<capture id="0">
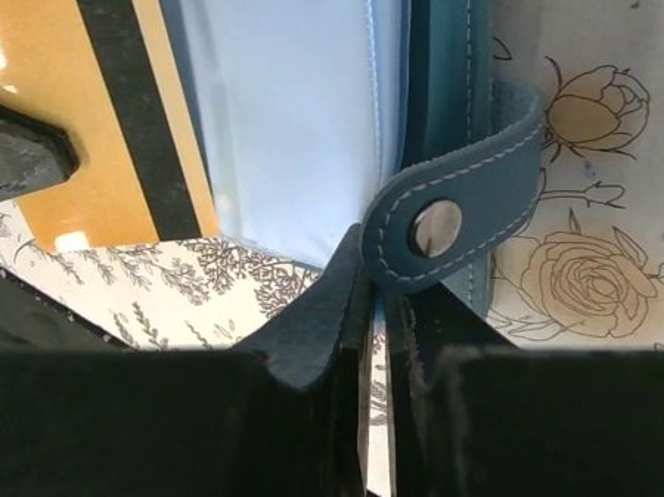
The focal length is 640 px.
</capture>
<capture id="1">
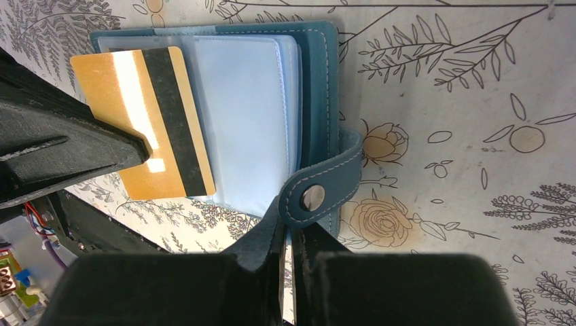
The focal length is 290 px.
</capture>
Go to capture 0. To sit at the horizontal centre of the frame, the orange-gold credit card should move right.
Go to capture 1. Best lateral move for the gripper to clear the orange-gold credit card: right.
